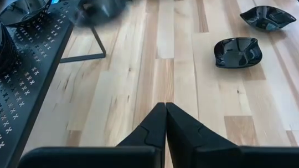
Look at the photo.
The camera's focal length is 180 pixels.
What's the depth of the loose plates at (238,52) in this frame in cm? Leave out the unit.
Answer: 36.7
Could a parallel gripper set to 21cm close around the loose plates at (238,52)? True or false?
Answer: true
